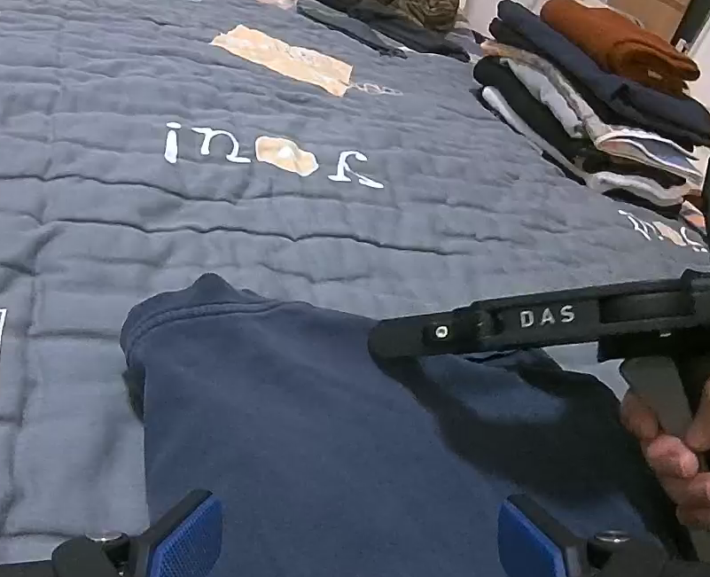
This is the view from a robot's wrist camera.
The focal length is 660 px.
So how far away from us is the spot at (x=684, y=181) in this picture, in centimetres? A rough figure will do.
Around 93 cm.

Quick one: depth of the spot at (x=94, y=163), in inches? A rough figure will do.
Estimated at 17 in.

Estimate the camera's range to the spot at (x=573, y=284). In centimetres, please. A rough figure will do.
The depth is 56 cm.

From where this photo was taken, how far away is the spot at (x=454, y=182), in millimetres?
Somewhere near 658 mm.

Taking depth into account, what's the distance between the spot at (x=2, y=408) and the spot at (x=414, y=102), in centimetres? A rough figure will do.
It comes to 79 cm.

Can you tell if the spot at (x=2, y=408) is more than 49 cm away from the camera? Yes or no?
No

